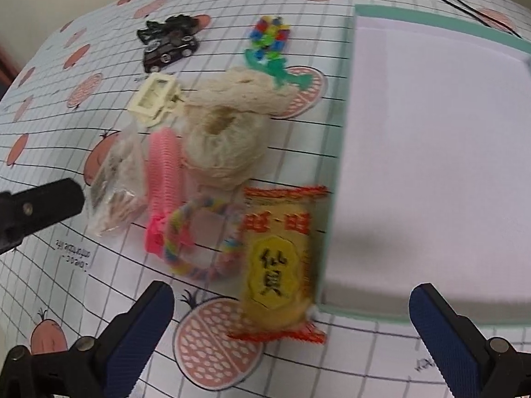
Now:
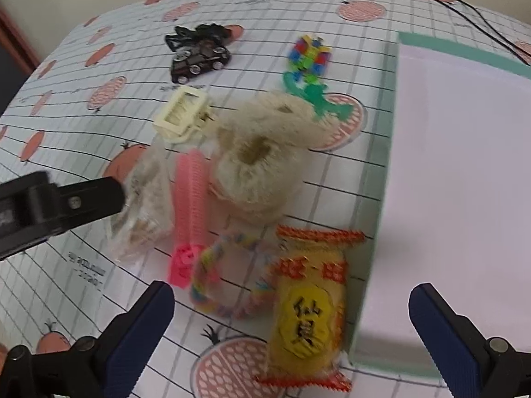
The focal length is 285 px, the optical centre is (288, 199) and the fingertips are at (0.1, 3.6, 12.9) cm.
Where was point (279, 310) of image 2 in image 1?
[246, 263]
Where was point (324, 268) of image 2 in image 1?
[287, 220]
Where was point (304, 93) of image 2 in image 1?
[265, 67]
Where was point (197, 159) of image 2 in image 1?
[168, 136]
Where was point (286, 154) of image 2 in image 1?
[248, 121]
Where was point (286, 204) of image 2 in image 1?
[252, 168]
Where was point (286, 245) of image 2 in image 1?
[252, 202]
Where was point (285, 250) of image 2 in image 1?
[250, 207]
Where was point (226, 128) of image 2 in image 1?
[192, 104]
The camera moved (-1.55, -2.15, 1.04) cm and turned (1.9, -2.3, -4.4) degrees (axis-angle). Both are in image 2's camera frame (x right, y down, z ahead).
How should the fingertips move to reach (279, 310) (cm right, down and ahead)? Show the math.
Same point in image 1: (246, 263)
Lens distortion: too large to triangulate
Estimated depth ≈ 15.3 cm
Right of the camera ≈ -0.5 cm
Down from the camera ≈ 6.3 cm
Offset = (right, down, depth) − fingertips = (-0.5, 6.3, 15.3) − (0.1, 3.6, 12.9) = (-0.6, 2.7, 2.4) cm
Would the fingertips close on that exact spot? no
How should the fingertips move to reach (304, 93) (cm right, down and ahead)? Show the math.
Same point in image 1: (265, 67)
Lens distortion: noticeable, but triangulation still works here
With the camera's turn undone = (265, 67) rotated by (-1.9, 2.3, 4.4) degrees = (286, 78)
Shift in x = 286 − 304 = -18 px
Pixels from centre = 286 − 288 = -2 px
Depth = (focal length × move right − pixels from centre × move ahead) / shift = (285 × (-1.55) − (-2) × 1.04) / (-18) = (-441.75 − (-2.08)) / (-18) = -439.67 / (-18) = 24.4 cm
Right of the camera ≈ 1.4 cm
Down from the camera ≈ -9.6 cm
Offset = (right, down, depth) − fingertips = (1.4, -9.6, 24.4) − (0.1, 3.6, 12.9) = (1.3, -13.2, 11.5) cm
Would the fingertips close on that exact spot? no
